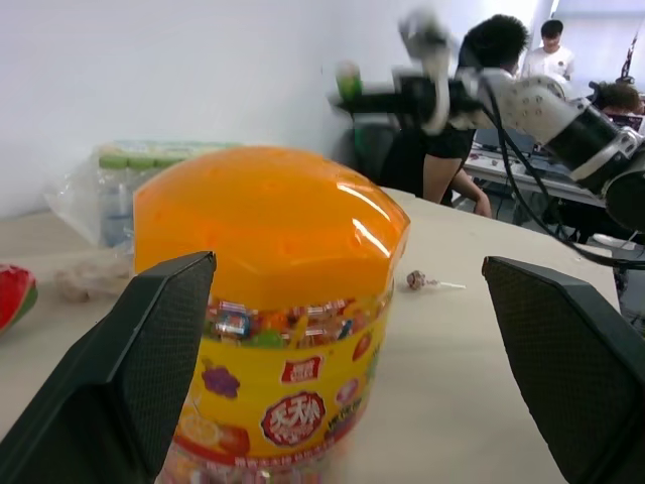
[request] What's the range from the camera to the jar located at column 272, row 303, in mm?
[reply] Estimated at 146 millimetres.
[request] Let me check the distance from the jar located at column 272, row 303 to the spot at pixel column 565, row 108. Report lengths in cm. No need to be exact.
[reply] Around 35 centimetres, point to point.
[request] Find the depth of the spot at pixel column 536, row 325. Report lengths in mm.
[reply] Roughly 79 millimetres.
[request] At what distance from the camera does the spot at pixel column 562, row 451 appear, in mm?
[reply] 69 millimetres from the camera.
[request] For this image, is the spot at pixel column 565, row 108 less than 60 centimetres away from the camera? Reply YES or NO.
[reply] YES.
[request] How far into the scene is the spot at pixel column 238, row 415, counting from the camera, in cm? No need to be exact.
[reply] About 17 centimetres from the camera.
